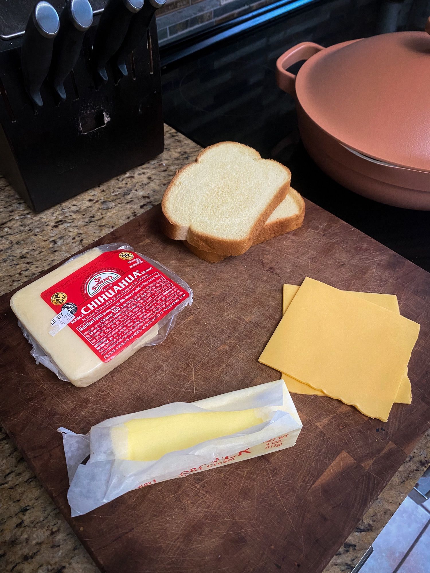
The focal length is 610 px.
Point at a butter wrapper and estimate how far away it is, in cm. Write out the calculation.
Pixel: (126, 474)
Endpoints: (68, 472), (295, 409)
Apparent size = √((295 - 68)² + (472 - 409)²) = 236 px
Physical size ≈ 14.0 cm
Distance from the camera = focal length × physical size / apparent size = 610 × 14.0 / 236 = 36.2 cm
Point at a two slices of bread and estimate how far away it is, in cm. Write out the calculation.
Pixel: (230, 201)
Endpoints: (162, 213), (296, 192)
Apparent size = √((296 - 162)² + (213 - 192)²) = 136 px
Physical size ≈ 10.8 cm
Distance from the camera = focal length × physical size / apparent size = 610 × 10.8 / 136 = 48.4 cm
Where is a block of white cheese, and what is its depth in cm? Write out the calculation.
Pixel: (98, 310)
Endpoints: (25, 334), (185, 284)
Apparent size = √((185 - 25)² + (334 - 284)²) = 168 px
Physical size ≈ 11.4 cm
Distance from the camera = focal length × physical size / apparent size = 610 × 11.4 / 168 = 41.4 cm
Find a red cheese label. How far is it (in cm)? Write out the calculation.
Pixel: (114, 300)
Endpoints: (54, 310), (185, 290)
Apparent size = √((185 - 54)² + (310 - 290)²) = 133 px
Physical size ≈ 9.2 cm
Distance from the camera = focal length × physical size / apparent size = 610 × 9.2 / 133 = 42.2 cm
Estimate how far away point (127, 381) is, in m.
0.407
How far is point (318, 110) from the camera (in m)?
0.482
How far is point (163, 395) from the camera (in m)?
0.402
